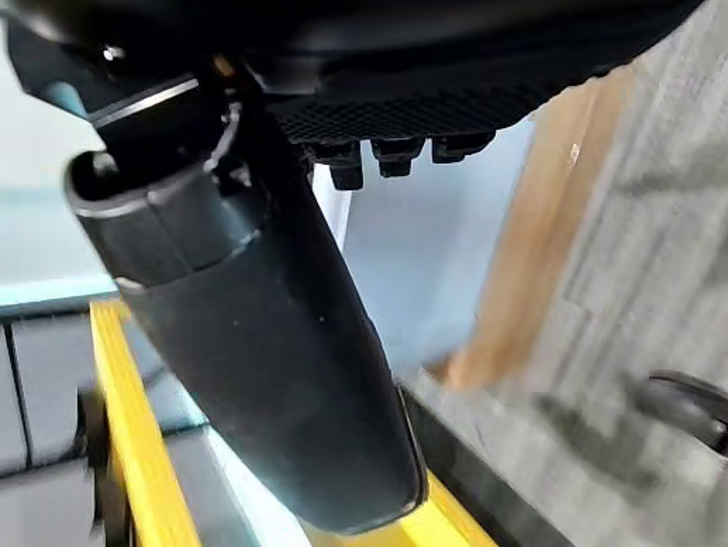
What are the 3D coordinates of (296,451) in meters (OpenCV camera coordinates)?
(-0.012, 0.031, 0.073)

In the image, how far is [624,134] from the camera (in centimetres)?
63.7

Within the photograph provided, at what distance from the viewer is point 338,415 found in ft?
0.240

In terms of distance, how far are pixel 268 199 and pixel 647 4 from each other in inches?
1.90

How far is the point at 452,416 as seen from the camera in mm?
918

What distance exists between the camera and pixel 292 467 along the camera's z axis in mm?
75

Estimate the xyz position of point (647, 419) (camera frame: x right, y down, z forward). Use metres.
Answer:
(0.411, 0.213, 0.622)

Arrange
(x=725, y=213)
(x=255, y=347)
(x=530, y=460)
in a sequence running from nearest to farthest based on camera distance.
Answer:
1. (x=255, y=347)
2. (x=725, y=213)
3. (x=530, y=460)

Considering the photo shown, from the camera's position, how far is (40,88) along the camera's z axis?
0.052 meters

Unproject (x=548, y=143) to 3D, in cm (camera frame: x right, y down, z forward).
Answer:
(25.0, -17.7, 59.7)

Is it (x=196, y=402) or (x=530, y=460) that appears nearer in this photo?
(x=196, y=402)

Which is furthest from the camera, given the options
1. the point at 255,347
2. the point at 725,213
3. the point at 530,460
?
the point at 530,460

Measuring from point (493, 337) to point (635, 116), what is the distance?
38.5cm

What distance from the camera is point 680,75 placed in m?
0.582

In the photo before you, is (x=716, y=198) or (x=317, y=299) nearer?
(x=317, y=299)

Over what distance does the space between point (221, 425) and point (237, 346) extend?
0.059ft

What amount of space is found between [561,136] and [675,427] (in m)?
0.434

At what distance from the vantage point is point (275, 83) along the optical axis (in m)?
0.058

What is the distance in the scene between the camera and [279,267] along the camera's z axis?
0.061 meters

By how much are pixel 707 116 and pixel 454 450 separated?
0.723 m

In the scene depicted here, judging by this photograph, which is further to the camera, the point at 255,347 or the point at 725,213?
the point at 725,213

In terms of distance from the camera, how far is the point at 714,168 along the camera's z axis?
21.89 inches

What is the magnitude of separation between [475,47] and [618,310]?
2.316 feet
